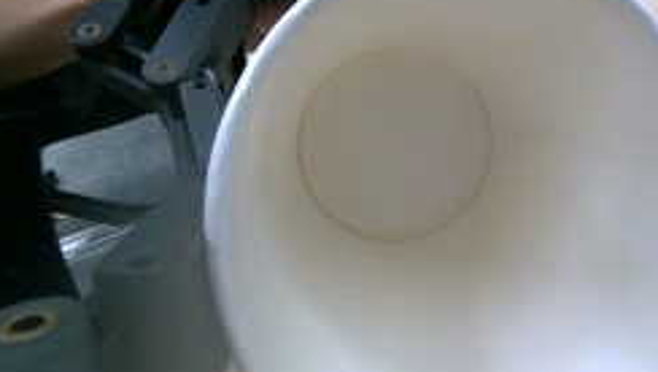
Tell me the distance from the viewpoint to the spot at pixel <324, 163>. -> 5.3 inches
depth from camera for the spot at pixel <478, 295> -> 4.3 inches
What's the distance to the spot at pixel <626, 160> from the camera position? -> 3.4 inches
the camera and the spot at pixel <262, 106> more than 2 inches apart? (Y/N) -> Y
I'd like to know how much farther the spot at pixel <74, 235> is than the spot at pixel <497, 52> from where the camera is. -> 49.1 inches
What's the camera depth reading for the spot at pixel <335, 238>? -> 5.1 inches
